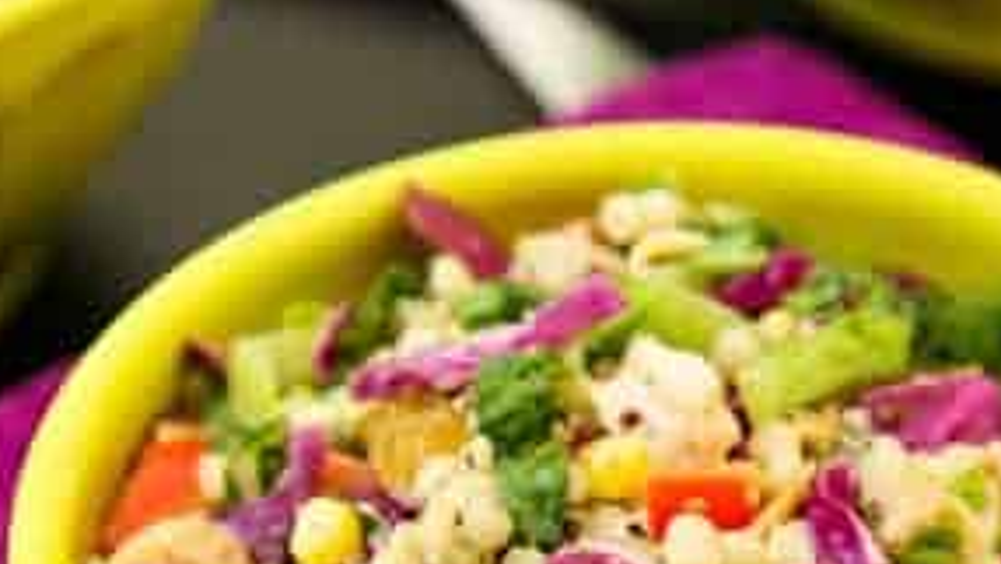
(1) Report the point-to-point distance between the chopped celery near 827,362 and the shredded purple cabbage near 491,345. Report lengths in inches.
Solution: 1.4
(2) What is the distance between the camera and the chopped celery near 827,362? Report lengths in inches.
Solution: 20.1
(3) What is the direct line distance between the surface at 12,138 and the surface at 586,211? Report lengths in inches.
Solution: 2.8
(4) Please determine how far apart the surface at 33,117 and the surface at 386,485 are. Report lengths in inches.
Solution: 3.6
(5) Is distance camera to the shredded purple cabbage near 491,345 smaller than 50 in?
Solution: Yes.
